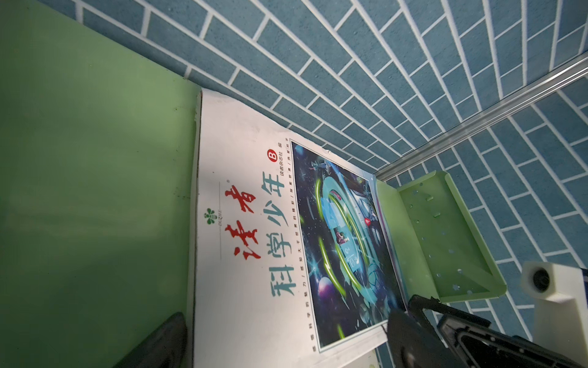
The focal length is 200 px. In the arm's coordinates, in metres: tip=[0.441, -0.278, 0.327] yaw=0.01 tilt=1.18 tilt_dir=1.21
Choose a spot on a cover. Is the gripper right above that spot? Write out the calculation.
Cover: at (254, 223)
Going straight down, the gripper lands at: (251, 325)
Error right in the picture: about -0.004 m
Error up in the picture: about 0.056 m
Picture right, in the arm's axes = (cos(yaw), sin(yaw)) = (cos(0.01), sin(0.01)) = (1.000, 0.010)
Picture up, in the arm's axes = (-sin(yaw), cos(yaw)) = (-0.010, 1.000)
Move = error right * picture right + error up * picture up = -0.004 * (1.000, 0.010) + 0.056 * (-0.010, 1.000) = (-0.005, 0.056) m
Target = tip + move = (0.441, -0.278) + (-0.005, 0.056) = (0.436, -0.222) m
Distance to move = sqrt((-0.005)^2 + 0.056^2) = 0.056 m
Lined up (within 0.02 m)? 0.056 >= 0.02, so no
